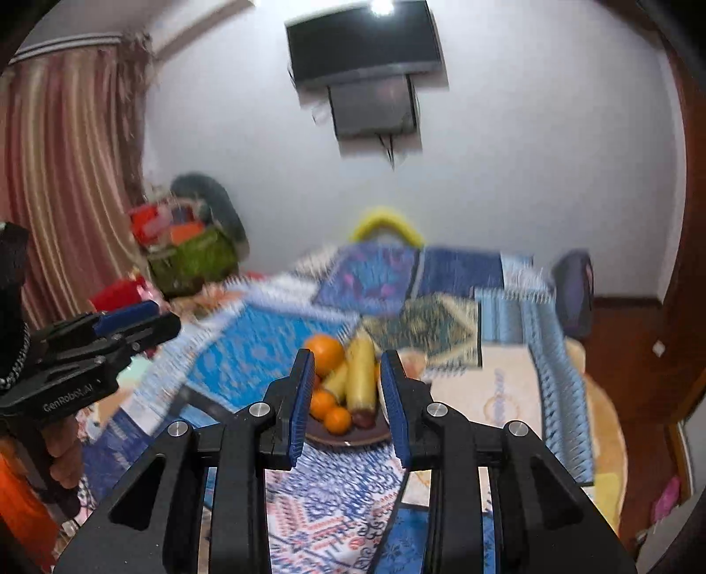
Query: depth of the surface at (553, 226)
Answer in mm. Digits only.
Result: 1101
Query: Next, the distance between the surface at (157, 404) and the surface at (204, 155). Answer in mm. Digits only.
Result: 1656
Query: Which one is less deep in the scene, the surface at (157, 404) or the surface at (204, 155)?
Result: surface at (157, 404)
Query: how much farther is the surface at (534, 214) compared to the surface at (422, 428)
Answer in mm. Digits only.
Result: 1044
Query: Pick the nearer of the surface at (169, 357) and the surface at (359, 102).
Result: surface at (169, 357)
